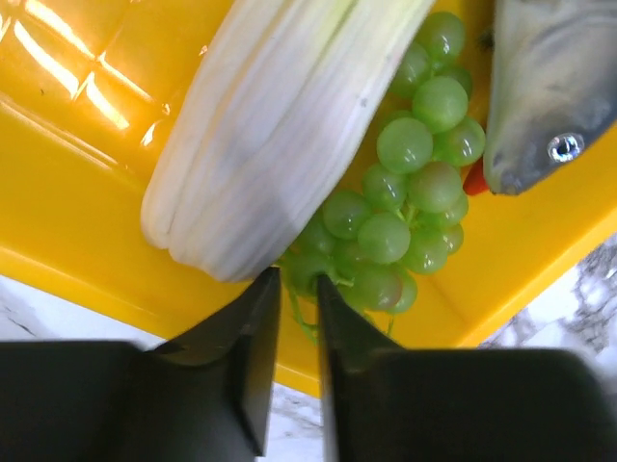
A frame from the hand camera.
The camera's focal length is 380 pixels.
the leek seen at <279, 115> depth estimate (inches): 4
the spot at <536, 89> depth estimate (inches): 5
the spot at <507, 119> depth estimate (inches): 5
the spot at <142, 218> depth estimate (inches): 5
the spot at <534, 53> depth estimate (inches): 4
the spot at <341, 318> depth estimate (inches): 4
